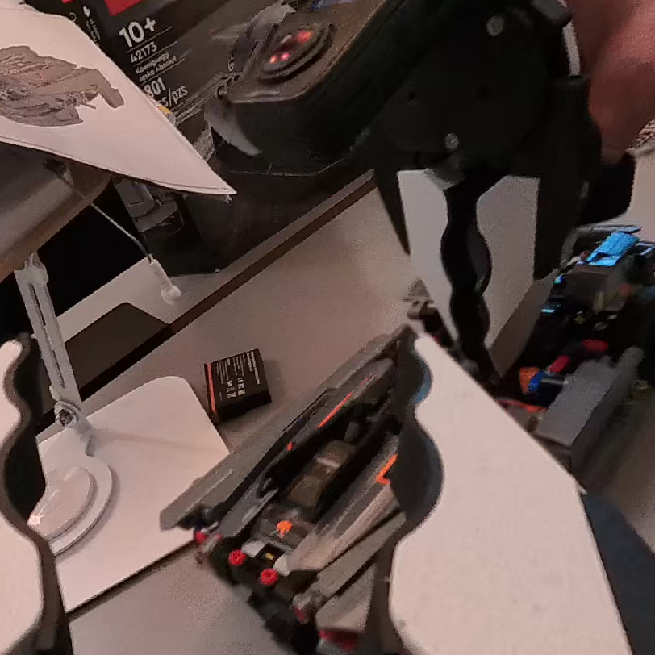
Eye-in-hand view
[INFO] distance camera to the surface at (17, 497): 9 cm
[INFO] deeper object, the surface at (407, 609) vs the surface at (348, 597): the surface at (348, 597)
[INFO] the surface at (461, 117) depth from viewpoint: 26 cm
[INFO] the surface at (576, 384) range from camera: 28 cm
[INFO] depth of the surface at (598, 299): 31 cm
